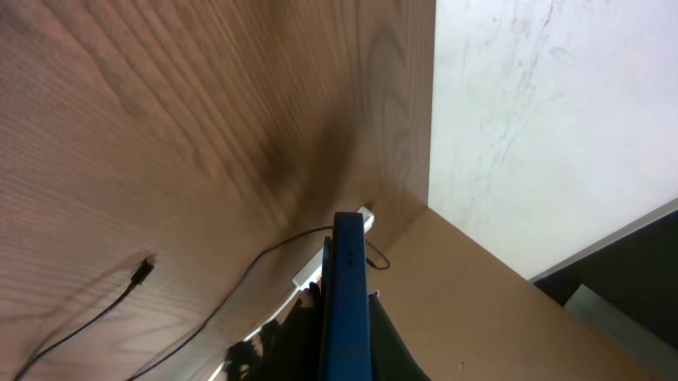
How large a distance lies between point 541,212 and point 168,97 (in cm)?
64.7

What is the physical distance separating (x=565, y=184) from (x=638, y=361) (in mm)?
640

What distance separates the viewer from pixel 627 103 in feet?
1.174

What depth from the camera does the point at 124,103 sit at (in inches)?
9.51

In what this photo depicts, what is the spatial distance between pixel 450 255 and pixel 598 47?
2.583 ft

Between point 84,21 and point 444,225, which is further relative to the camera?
point 444,225

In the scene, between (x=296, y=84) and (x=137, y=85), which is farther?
(x=296, y=84)

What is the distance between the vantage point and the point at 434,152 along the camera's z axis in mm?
794

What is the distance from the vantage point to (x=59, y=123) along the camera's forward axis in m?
0.220

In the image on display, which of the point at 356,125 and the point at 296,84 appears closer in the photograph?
the point at 296,84

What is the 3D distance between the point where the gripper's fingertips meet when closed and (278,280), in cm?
56.8

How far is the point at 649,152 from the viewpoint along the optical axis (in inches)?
15.07

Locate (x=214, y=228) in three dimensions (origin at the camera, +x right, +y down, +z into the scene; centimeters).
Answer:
(-14.9, 4.3, 40.3)

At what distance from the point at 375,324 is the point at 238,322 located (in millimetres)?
618

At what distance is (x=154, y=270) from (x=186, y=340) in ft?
0.686

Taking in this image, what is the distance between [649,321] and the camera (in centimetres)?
81.2

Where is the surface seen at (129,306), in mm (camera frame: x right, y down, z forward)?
(-235, 128, 379)

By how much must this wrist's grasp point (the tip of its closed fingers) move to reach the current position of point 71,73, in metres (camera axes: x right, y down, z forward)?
(-0.165, -0.106, 0.113)

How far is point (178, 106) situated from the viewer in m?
0.273

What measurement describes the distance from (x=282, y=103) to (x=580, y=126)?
1.204 ft

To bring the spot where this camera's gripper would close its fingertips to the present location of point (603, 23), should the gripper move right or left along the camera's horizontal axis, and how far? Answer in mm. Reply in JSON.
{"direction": "right", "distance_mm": 245}

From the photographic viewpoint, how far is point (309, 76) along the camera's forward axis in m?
0.360

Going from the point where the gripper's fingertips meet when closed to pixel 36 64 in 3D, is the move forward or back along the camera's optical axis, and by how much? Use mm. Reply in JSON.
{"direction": "forward", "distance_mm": 99}

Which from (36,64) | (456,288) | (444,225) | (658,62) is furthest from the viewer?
(444,225)

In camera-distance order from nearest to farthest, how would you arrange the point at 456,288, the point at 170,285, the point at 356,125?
1. the point at 170,285
2. the point at 356,125
3. the point at 456,288

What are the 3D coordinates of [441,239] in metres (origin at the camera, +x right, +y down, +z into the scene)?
(0.309, 0.151, 1.069)

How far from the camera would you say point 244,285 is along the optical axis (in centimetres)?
54.5
